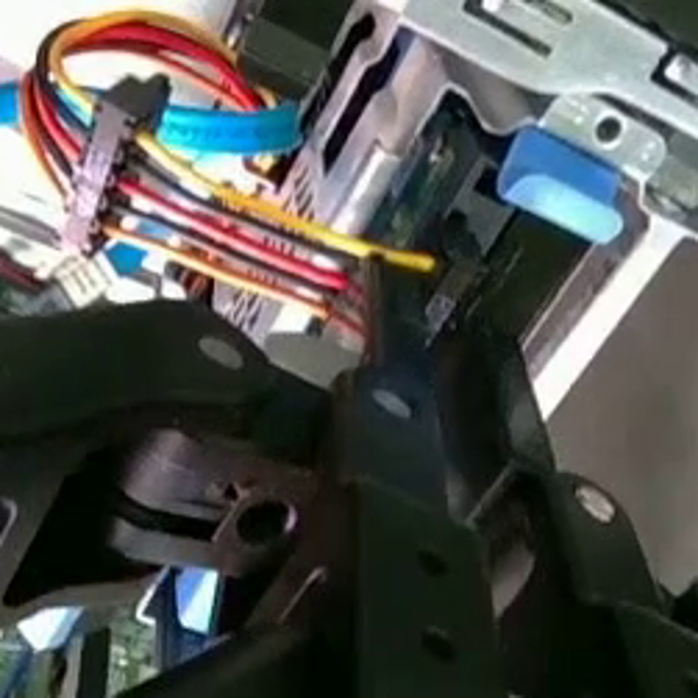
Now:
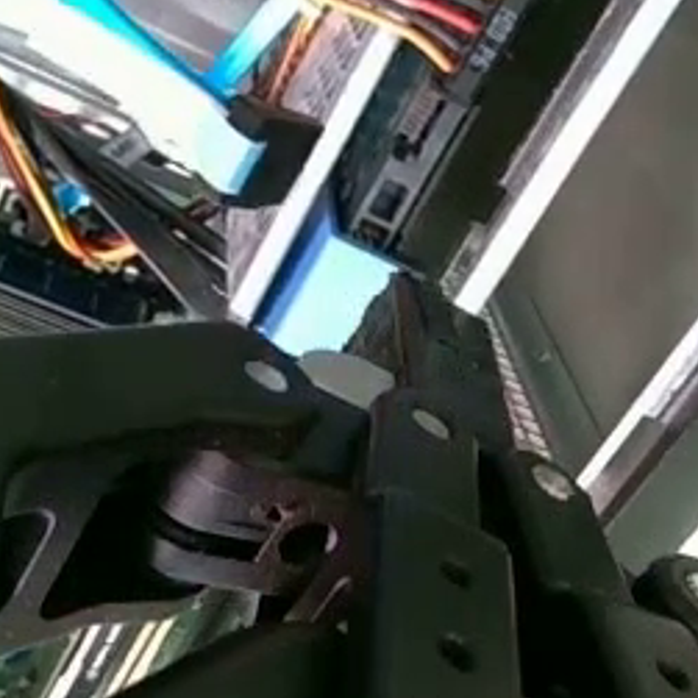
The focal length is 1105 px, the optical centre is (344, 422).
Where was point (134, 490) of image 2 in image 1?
on the gripper
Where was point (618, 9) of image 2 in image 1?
[586, 274]
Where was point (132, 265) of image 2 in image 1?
hidden
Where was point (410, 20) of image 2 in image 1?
[324, 299]
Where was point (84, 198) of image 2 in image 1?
hidden
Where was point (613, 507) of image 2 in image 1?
out of view
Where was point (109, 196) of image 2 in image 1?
hidden
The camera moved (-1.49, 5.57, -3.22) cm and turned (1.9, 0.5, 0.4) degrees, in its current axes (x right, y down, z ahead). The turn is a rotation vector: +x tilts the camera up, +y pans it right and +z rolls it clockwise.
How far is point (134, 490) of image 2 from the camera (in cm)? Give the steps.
Match in image 1: it moves with the camera, so can't triangulate
Depth by eye ≈ 10.6 cm
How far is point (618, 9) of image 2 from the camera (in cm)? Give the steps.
Match in image 1: (586, 274)
Lens distortion: small
With the camera's turn undone = (586, 274) rotated by (-1.9, -0.5, -0.4) degrees = (574, 310)
Disparity in y = 310 - 9 = 301 px
Pixels from centre = 310 - 422 = -112 px
Depth = (focal length * move down - pixels from centre * move ahead) / disparity = (1105 * 5.57 - (-112) * (-3.22)) / 301 = (6154.85 - 360.64) / 301 = 5794.21 / 301 = 19.2 cm
